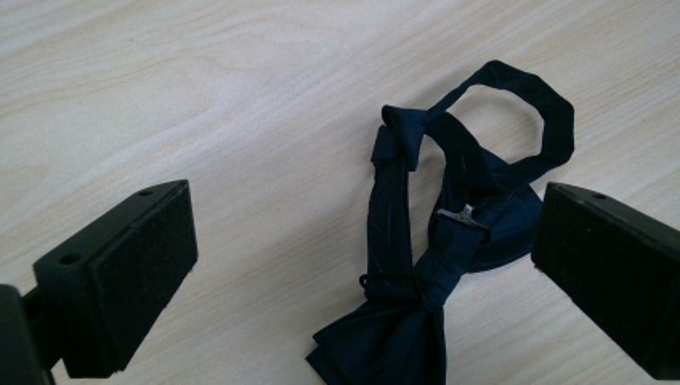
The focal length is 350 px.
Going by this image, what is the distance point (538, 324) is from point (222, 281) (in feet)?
0.45

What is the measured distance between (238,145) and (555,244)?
12.2 centimetres

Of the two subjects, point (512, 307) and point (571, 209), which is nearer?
point (571, 209)

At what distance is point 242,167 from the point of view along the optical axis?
15.0 cm

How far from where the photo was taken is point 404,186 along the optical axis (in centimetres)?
13.0

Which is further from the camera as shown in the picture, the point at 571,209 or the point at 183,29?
the point at 183,29

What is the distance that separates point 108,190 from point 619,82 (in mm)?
239

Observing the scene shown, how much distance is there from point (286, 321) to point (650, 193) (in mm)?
176

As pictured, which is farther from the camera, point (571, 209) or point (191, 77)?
point (191, 77)

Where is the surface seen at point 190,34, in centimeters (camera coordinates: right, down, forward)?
(-6.7, -7.1, 15.5)

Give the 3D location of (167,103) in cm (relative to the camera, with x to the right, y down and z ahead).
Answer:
(-7.5, -3.9, 15.1)

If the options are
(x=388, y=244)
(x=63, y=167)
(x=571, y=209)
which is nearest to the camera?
(x=571, y=209)

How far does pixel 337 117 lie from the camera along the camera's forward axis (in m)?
0.15

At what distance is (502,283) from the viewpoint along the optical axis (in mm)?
151

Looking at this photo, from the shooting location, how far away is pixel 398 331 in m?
0.13

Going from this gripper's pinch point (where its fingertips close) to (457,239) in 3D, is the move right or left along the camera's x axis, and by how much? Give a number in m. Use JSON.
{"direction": "right", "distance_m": 0.035}

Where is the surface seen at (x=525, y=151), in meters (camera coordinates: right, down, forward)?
(0.085, -0.019, 0.159)

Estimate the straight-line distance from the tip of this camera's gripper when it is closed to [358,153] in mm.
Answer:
46

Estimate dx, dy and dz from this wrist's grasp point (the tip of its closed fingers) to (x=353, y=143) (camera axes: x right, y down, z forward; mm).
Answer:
(-4, -24, 42)

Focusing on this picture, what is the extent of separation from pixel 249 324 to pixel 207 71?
4.36 inches

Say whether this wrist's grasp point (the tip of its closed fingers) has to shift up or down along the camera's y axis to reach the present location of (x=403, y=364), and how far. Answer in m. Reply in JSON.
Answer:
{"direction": "down", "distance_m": 0.065}

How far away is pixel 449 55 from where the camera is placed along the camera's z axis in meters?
0.16

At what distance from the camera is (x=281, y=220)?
0.15 m

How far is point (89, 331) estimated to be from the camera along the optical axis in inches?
2.31

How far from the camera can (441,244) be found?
136 mm

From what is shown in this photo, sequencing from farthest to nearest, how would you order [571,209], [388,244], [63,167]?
[63,167] → [388,244] → [571,209]

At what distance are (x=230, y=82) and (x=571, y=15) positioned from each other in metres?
0.17
